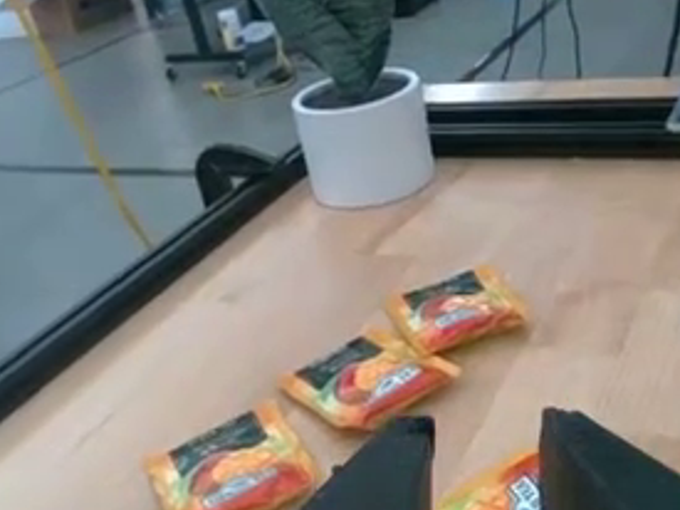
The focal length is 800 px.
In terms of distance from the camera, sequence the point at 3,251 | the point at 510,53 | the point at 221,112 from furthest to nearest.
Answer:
the point at 221,112 → the point at 510,53 → the point at 3,251

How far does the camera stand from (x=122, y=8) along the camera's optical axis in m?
6.122

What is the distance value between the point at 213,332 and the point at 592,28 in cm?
370.9

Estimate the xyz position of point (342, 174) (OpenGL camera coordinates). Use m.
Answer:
(0.003, 0.056, -0.572)

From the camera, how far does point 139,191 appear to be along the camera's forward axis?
10.685 ft

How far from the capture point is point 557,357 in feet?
1.233

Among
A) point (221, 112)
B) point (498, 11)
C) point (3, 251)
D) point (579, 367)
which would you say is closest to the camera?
point (579, 367)

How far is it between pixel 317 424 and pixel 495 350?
9.5 cm

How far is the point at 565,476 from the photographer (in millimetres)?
88

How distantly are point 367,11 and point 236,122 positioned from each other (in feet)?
10.948

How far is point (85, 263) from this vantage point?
274.1cm

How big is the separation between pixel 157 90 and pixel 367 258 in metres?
4.338

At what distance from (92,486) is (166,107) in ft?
13.362

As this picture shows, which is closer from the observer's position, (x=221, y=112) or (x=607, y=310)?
(x=607, y=310)

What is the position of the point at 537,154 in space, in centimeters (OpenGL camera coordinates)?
(14.8, 7.4, -59.1)

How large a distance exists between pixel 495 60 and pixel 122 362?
136.05 inches

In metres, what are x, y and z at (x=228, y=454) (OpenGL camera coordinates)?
(-0.050, -0.090, -0.362)

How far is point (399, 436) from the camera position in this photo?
0.310 feet

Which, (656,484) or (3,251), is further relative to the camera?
(3,251)

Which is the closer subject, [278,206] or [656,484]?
[656,484]

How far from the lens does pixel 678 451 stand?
0.305 m

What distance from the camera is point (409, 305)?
0.442 metres

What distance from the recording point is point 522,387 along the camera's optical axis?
0.363 meters
